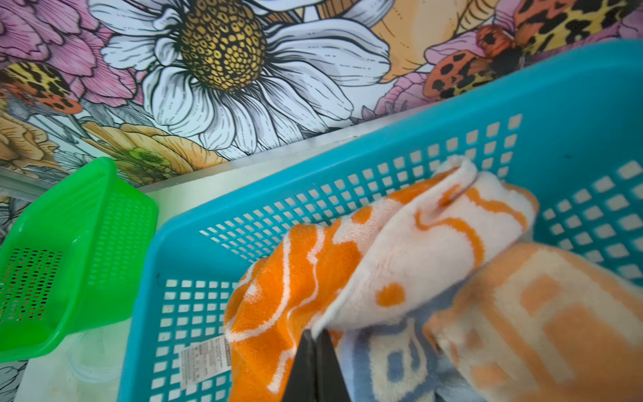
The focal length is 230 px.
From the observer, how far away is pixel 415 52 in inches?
8.56

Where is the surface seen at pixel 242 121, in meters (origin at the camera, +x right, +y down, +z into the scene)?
(-0.102, -0.120, 0.317)

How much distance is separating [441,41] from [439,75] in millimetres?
37

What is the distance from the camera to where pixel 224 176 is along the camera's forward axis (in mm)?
366

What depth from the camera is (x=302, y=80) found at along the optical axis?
25.1 centimetres

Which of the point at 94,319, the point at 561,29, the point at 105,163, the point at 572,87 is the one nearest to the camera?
the point at 572,87

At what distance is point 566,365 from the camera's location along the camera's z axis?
8.7 centimetres

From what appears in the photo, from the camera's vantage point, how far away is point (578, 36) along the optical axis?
0.649 ft

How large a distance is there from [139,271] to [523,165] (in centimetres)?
47.9

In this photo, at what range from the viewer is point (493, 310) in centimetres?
10.8

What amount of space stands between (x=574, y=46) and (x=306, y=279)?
1.019ft

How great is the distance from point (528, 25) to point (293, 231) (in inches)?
10.19

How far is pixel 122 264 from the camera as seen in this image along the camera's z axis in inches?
13.09

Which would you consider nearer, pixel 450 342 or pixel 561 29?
pixel 450 342

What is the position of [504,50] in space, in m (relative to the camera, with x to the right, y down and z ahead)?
(0.177, -0.143, 0.211)

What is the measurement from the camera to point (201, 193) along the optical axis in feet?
1.249
